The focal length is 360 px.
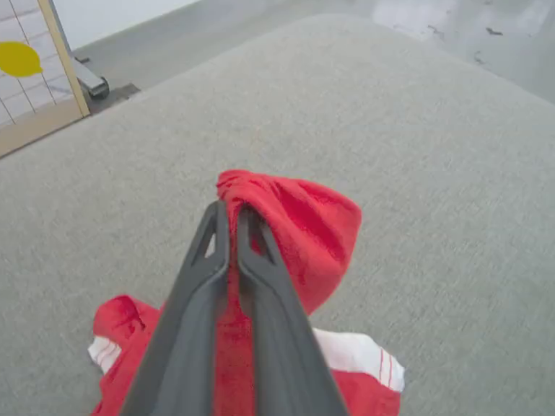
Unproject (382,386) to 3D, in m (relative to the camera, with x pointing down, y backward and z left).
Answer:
(0.099, -0.214, -0.057)

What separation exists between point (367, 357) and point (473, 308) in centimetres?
10.0

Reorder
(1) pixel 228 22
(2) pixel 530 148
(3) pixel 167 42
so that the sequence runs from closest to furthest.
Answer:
(2) pixel 530 148, (3) pixel 167 42, (1) pixel 228 22

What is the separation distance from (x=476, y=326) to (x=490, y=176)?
0.494 ft

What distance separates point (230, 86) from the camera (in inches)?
15.18

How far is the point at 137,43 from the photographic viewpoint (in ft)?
3.392

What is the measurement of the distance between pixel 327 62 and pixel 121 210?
0.306m

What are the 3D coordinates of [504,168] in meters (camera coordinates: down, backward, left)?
(-0.038, -0.365, -0.209)

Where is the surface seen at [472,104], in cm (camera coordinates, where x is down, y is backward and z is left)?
(-11.6, -42.3, -21.2)

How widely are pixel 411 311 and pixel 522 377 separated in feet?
0.253

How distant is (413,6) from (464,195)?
1244mm

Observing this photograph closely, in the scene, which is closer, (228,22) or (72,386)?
(72,386)

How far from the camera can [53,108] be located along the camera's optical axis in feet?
2.484

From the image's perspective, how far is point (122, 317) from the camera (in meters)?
0.212

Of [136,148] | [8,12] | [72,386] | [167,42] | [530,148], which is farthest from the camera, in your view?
[167,42]

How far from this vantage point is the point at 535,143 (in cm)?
39.9

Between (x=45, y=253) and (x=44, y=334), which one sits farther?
(x=45, y=253)

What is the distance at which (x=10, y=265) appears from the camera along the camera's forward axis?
0.229m

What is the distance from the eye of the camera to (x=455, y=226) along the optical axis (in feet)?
1.017

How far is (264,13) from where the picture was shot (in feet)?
3.906

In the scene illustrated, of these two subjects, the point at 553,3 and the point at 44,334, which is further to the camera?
the point at 553,3

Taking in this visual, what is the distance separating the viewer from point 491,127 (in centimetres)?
40.0

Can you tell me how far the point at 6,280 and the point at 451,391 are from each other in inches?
11.73
